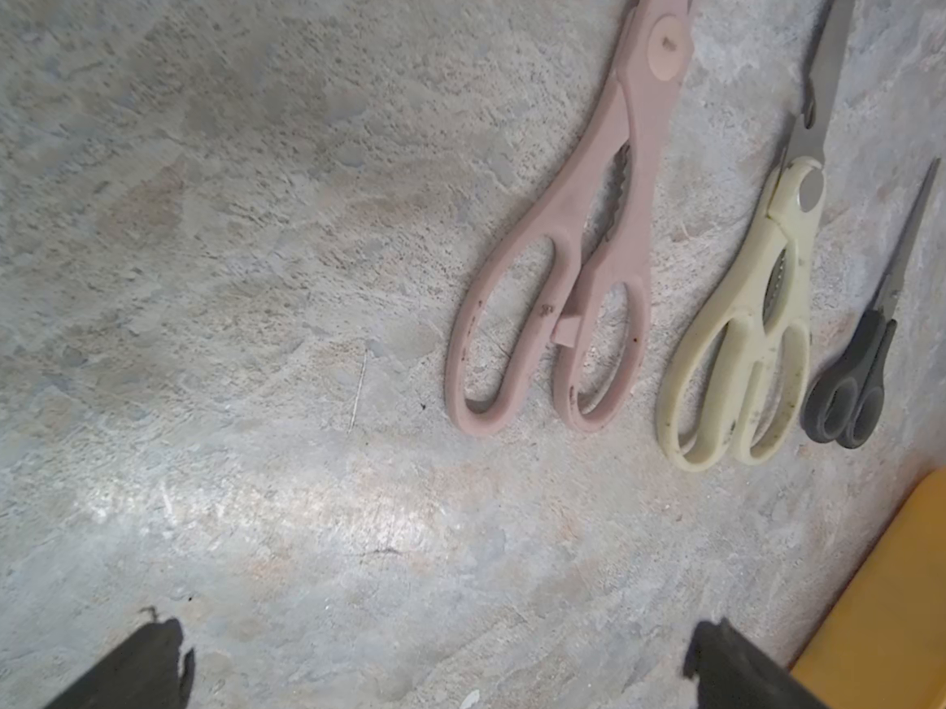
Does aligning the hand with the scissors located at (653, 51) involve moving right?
Yes.
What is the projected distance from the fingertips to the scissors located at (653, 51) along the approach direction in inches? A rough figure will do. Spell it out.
Five inches.
